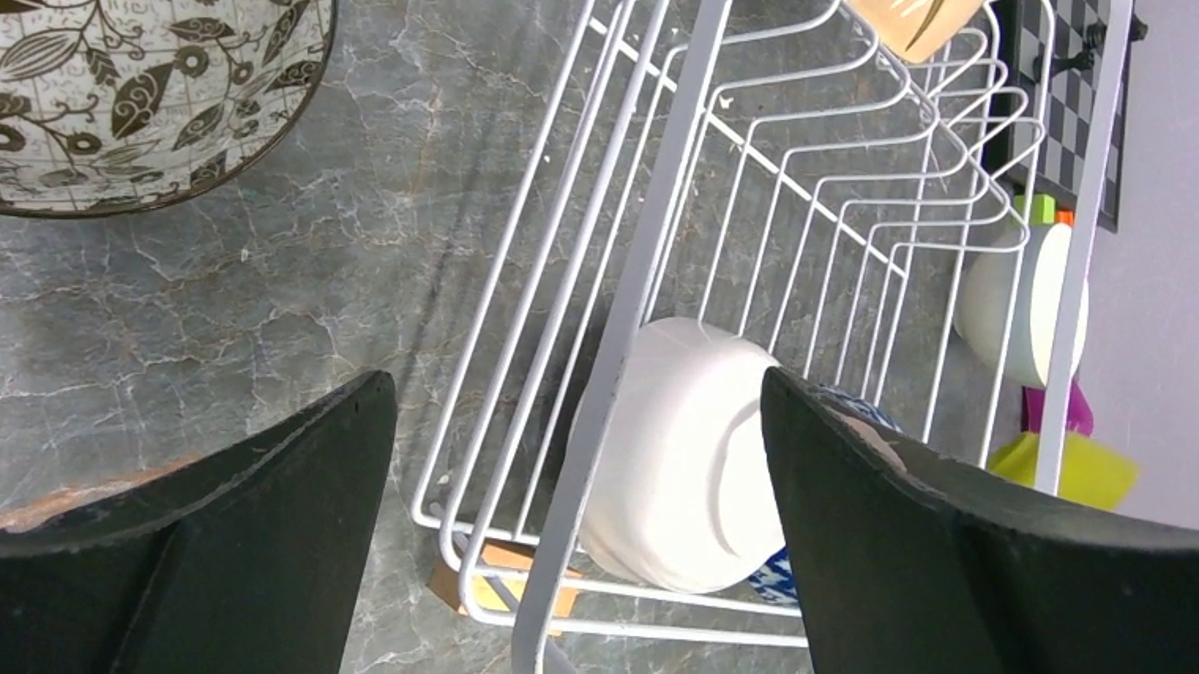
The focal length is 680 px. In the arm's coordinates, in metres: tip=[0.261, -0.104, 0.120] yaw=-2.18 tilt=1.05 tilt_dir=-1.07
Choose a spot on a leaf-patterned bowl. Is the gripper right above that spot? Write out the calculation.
Leaf-patterned bowl: at (93, 59)
Going straight down, the gripper lands at: (379, 353)
Gap right in the image ≈ -0.082 m
Gap up in the image ≈ 0.081 m
Image right, in the arm's axes = (cos(yaw), sin(yaw)) = (cos(-2.18), sin(-2.18)) = (-0.572, -0.820)
Image up, in the arm's axes = (-sin(yaw), cos(yaw)) = (0.820, -0.572)
Move = gap right × image right + gap up × image up = -0.082 × (-0.572, -0.820) + 0.081 × (0.820, -0.572) = (0.113, 0.021) m
Goal = tip + move = (0.261, -0.104) + (0.113, 0.021) = (0.374, -0.083) m
Length of the move = √(0.113² + 0.021²) = 0.115 m
Lined up (within 0.02 m)? 0.115 ≥ 0.02, so no
